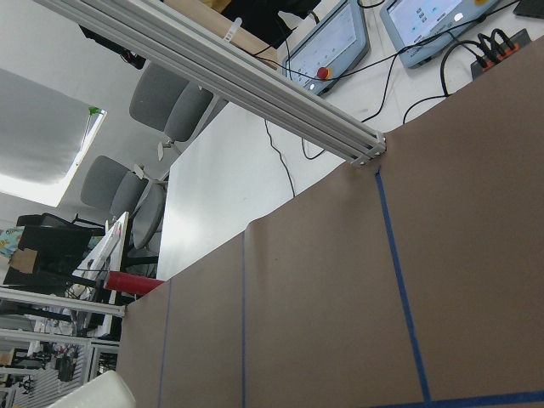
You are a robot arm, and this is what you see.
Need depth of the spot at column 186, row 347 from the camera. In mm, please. 1008 mm
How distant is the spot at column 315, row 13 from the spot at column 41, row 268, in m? 1.876 m
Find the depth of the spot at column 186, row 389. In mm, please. 947 mm
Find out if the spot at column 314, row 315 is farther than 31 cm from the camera yes
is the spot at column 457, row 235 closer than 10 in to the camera no
